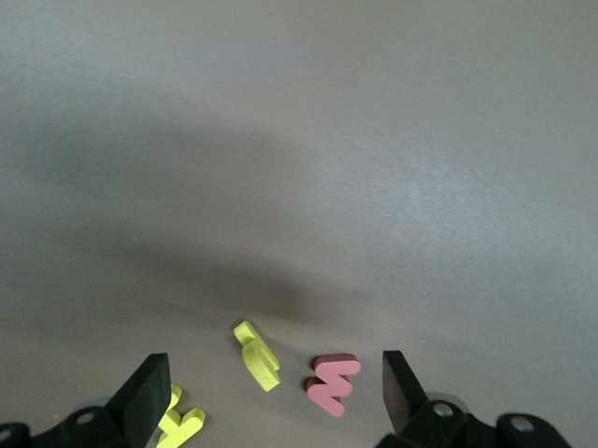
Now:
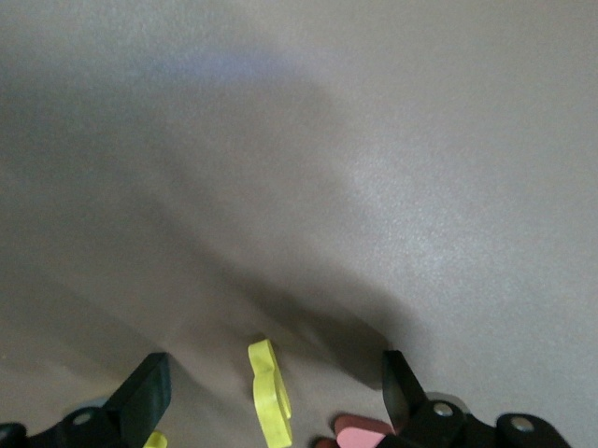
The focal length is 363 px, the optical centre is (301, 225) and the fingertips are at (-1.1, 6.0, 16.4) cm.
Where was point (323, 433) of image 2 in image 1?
[307, 374]
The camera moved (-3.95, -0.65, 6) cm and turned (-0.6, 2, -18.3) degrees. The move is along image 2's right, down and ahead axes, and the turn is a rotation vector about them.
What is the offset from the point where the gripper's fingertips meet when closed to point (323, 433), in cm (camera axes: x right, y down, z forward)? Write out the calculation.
Same point in image 1: (307, 374)
Lens distortion: small
Corrected for the turn = (307, 374) rotated by (0.6, -2, 18.3) degrees = (248, 362)
Parallax in x = 248 - 323 = -75 px
Pixels from centre = 248 - 301 = -53 px
Depth = (focal length * move right - pixels from centre * move ahead) / parallax = (363 * (-3.95) - (-53) * 6) / (-75) = (-1433.85 - (-318)) / (-75) = -1115.85 / (-75) = 14.9 cm
Right of the camera = (x - centre x) * depth / focal length = (323 - 301) * 14.9 / 363 = 0.9 cm
Down from the camera = (y - centre y) * depth / focal length = (433 - 225) * 14.9 / 363 = 8.5 cm
From the fingertips = (right, down, depth) - fingertips = (0.9, 8.5, 14.9) - (-1.1, 6.0, 16.4) = (2.0, 2.5, -1.5) cm
If I closed now, would that point be between the fingertips? no
